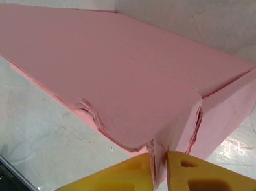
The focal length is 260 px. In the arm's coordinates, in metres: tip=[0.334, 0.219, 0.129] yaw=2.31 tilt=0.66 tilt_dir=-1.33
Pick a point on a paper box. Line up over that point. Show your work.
Paper box: pixel (115, 70)
Where the gripper would land: (198, 136)
Gap right in the image ≈ -0.029 m
Gap up in the image ≈ 0.032 m
Image right, in the arm's axes = (cos(yaw), sin(yaw)) = (cos(2.31), sin(2.31)) = (-0.674, 0.739)
Image up, in the arm's axes = (-sin(yaw), cos(yaw)) = (-0.739, -0.674)
Move = gap right × image right + gap up × image up = -0.029 × (-0.674, 0.739) + 0.032 × (-0.739, -0.674) = (-0.004, -0.043) m
New position = tip + move = (0.334, 0.219) + (-0.004, -0.043) = (0.330, 0.176) m
Length of the move = √((-0.004)² + (-0.043)²) = 0.043 m
Lined up already (within 0.02 m)? 0.043 ≥ 0.02, so no
